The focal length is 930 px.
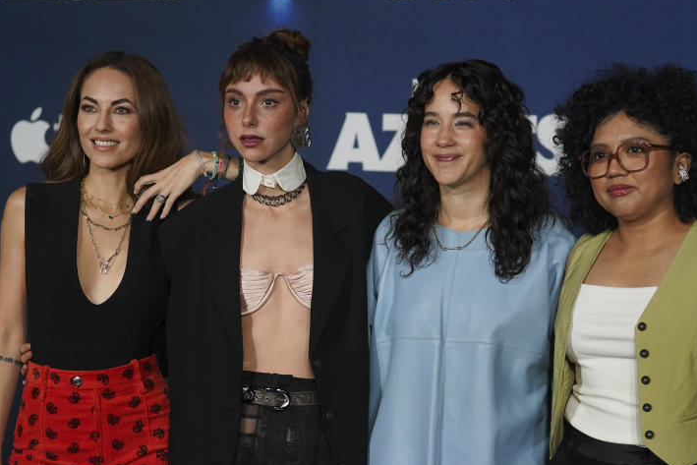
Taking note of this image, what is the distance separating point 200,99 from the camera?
4.19 meters

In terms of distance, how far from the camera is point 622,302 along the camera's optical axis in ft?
7.47

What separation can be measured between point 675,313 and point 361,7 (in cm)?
227

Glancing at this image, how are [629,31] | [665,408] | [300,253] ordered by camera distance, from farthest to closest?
[629,31] → [300,253] → [665,408]

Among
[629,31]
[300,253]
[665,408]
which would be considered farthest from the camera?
[629,31]

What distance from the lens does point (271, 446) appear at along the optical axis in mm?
2419

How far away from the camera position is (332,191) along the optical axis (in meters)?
2.72

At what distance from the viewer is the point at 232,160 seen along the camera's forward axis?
9.72ft

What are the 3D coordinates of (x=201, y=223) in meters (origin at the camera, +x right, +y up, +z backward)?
(-0.42, 0.02, -2.65)

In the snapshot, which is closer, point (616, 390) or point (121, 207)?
point (616, 390)

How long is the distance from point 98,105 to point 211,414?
101 centimetres

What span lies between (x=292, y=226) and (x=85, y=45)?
210 cm

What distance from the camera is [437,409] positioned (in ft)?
7.61

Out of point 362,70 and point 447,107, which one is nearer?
point 447,107

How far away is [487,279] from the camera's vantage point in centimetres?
237

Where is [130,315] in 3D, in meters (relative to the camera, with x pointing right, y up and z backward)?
(-0.63, -0.24, -2.69)

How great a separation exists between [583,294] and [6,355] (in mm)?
1694

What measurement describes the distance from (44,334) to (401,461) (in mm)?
1105

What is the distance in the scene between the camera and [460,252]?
2427 mm

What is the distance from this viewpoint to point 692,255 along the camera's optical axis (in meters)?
2.25

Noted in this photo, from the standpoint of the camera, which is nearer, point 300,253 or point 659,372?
point 659,372

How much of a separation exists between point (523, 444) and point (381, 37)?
2.17 meters

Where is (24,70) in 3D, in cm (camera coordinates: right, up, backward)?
(-150, 75, -433)
